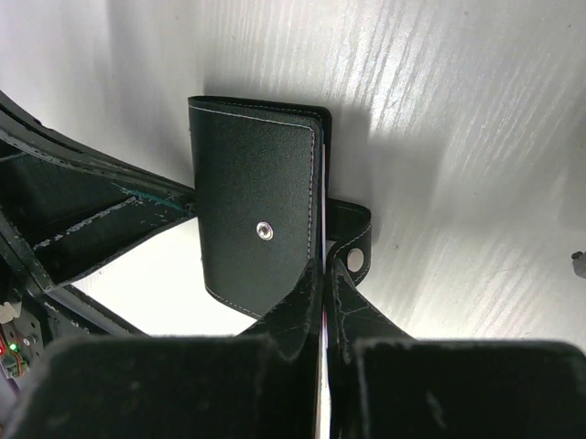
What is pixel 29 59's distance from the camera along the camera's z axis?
0.26 metres

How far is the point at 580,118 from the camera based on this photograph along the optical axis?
124 millimetres

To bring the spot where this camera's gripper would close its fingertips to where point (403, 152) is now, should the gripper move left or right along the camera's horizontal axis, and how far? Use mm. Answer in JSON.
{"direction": "right", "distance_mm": 33}

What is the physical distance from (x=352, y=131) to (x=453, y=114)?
0.138 ft

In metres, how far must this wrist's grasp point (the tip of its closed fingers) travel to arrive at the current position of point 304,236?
0.02

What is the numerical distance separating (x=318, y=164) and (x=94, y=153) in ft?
0.35

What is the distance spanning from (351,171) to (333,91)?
1.37 inches

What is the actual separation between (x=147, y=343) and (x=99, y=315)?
1.141 ft

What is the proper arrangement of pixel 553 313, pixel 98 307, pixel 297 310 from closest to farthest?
1. pixel 297 310
2. pixel 553 313
3. pixel 98 307

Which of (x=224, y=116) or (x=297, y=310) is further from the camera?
(x=224, y=116)

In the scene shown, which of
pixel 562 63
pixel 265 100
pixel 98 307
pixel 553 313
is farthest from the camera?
pixel 98 307

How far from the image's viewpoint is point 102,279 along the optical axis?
1.038 feet

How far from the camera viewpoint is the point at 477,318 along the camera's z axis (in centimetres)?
16.8

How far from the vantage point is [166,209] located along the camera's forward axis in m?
0.21

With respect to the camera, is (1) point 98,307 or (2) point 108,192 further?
(1) point 98,307

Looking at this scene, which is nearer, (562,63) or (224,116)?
(562,63)

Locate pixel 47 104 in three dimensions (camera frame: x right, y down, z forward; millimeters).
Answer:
(-159, -75, 271)

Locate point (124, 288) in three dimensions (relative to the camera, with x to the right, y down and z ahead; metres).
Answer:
(-0.125, 0.051, 0.306)

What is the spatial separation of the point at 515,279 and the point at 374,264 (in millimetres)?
61

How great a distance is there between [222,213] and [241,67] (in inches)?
2.71

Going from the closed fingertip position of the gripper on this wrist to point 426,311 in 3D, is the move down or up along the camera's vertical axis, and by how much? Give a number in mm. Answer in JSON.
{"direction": "down", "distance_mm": 26}

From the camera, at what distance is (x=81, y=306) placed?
0.35 metres

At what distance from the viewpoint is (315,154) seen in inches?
6.06

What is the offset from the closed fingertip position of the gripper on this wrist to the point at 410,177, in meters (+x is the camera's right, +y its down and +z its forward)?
(0.037, -0.035, 0.013)

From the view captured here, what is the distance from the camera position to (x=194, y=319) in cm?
27.5

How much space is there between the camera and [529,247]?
146 millimetres

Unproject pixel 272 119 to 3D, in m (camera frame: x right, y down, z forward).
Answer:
(-0.008, -0.040, 0.160)
